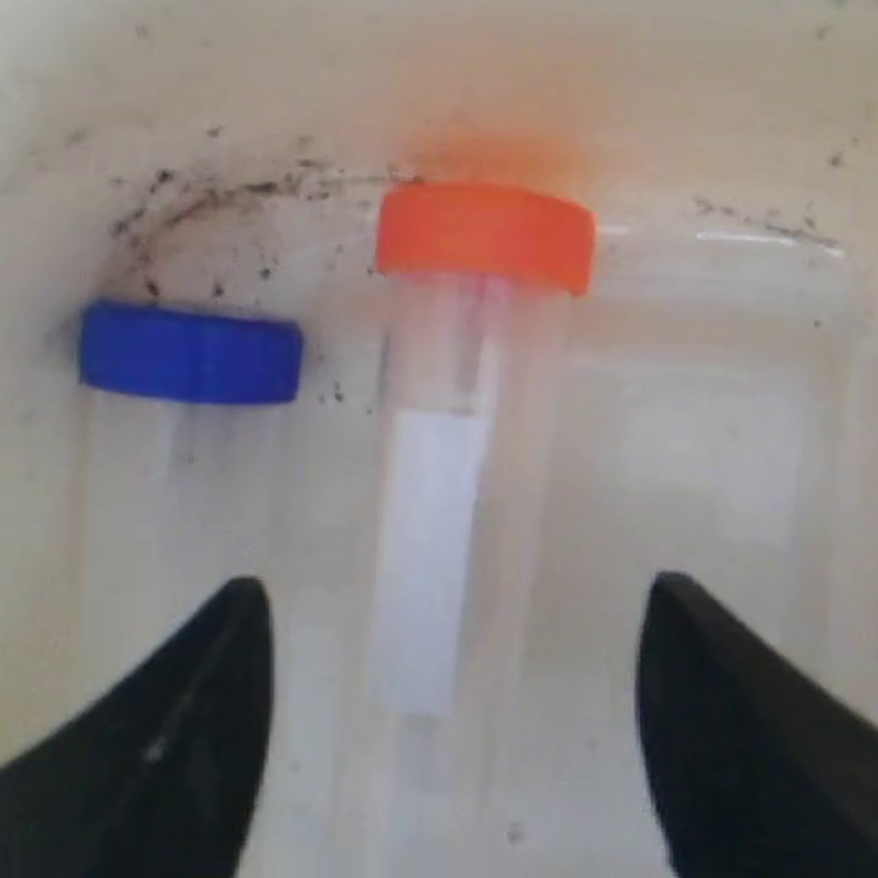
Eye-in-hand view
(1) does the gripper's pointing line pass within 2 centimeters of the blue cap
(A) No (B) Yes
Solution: A
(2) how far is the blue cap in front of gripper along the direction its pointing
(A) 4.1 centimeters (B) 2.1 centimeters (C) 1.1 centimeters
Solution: A
